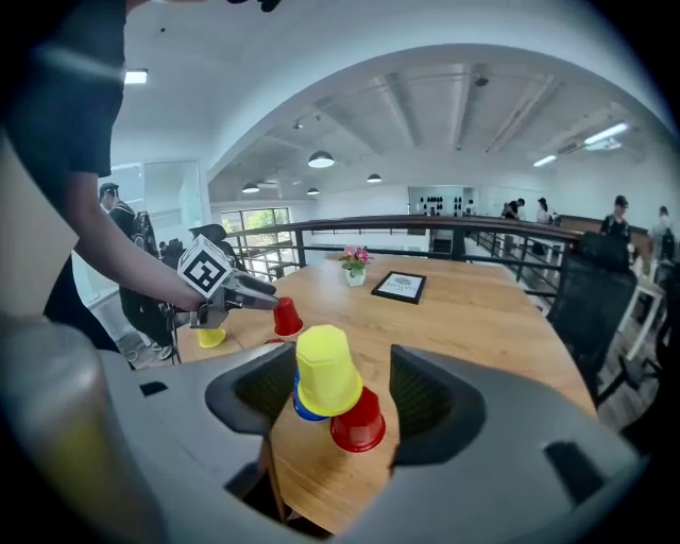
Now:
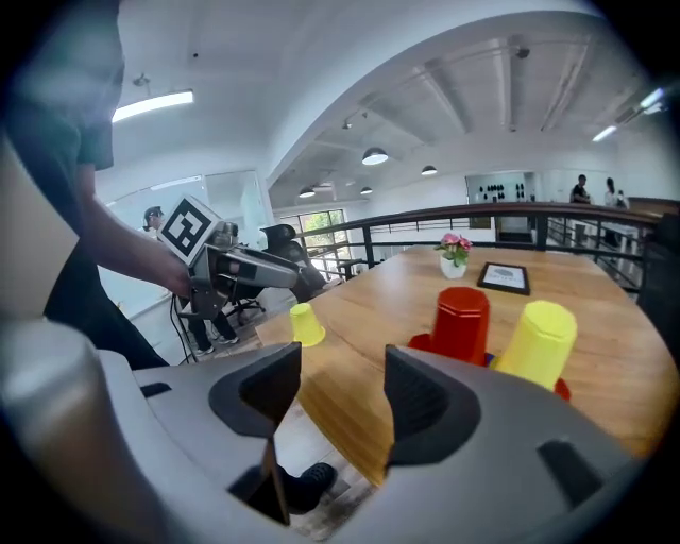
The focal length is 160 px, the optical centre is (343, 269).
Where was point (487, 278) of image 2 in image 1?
[383, 287]
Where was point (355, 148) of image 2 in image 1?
[305, 148]
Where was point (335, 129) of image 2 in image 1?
[285, 127]
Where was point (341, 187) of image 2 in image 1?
[287, 186]
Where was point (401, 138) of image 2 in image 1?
[351, 145]
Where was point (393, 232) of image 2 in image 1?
[337, 234]
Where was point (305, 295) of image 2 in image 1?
hidden
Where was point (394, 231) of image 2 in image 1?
[338, 233]
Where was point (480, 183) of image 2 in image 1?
[422, 194]
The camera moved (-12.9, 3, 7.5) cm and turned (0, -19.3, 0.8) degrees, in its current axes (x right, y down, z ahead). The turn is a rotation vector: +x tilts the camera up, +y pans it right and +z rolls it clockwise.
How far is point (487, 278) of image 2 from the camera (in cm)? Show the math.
In image 1: (383, 287)
Lens distortion: too large to triangulate
Depth by eye ≈ 39.3 cm
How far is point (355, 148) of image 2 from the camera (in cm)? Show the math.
In image 1: (305, 148)
Lens distortion: too large to triangulate
Depth by eye ≈ 416.5 cm
